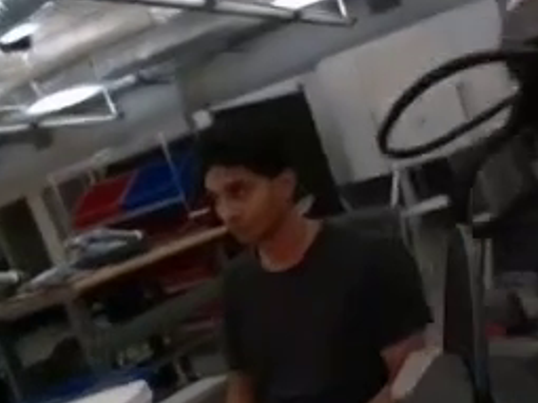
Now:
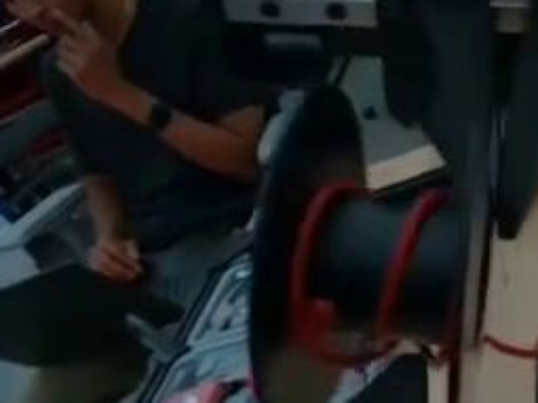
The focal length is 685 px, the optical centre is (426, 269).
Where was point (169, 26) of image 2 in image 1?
[338, 258]
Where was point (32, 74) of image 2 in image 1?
[206, 259]
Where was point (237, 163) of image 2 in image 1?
[369, 390]
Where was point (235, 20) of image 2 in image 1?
moved
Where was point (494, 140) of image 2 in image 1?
moved
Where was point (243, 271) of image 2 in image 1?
out of view
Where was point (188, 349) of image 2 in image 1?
out of view
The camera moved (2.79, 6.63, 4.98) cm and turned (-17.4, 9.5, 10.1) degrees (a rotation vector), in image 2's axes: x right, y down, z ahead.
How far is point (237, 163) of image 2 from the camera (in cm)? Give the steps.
Match in image 1: (369, 390)
Lens distortion: small
Corrected for the turn = (369, 390) rotated by (17.4, -9.5, -10.1) degrees = (257, 200)
Parallax in y = 200 - 163 = 37 px
Pixels from centre = 200 - 269 = -69 px
Depth = (focal length * move down - pixels from centre * move ahead) / parallax = (685 * 6.63 - (-69) * 4.98) / 37 = (4541.55 - (-343.62)) / 37 = 4885.17 / 37 = 132.0 cm
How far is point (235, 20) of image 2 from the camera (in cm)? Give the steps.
Match in image 1: it moved, so can't triangulate
Estimated depth ~ 20.1 cm
